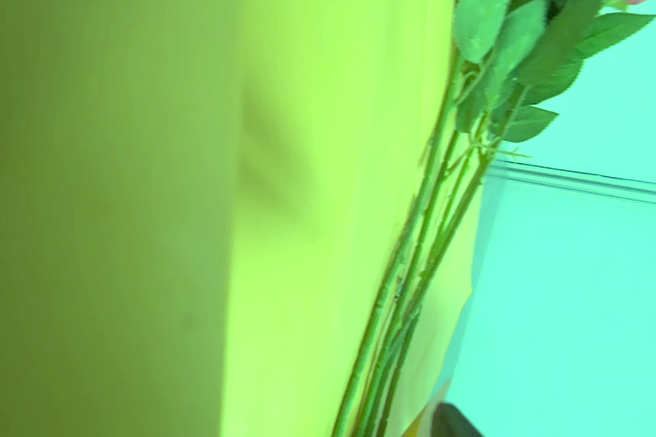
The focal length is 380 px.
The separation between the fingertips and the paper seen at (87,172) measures 2.8 inches.
